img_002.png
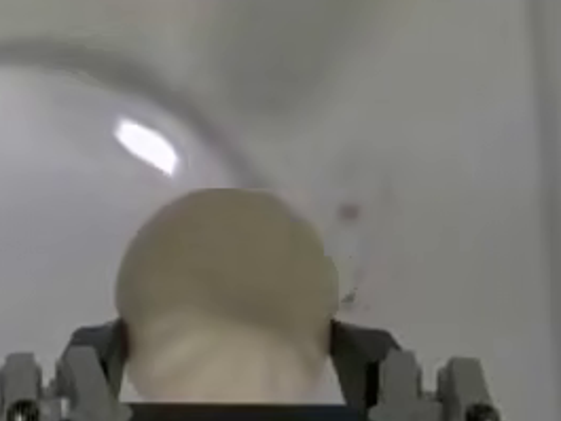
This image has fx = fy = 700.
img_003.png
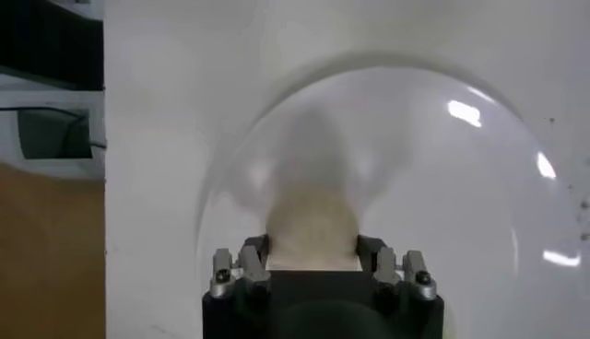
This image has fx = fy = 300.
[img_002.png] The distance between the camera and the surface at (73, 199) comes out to 38.8 cm.
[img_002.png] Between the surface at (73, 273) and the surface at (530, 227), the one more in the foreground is the surface at (73, 273).
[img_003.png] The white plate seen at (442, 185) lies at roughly 26.4 cm from the camera.
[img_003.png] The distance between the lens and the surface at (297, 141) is 24.8 cm.
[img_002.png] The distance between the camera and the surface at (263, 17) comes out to 44.2 cm.
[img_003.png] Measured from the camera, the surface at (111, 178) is 25.6 cm away.
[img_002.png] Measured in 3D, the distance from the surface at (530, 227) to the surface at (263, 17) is 22.9 cm.
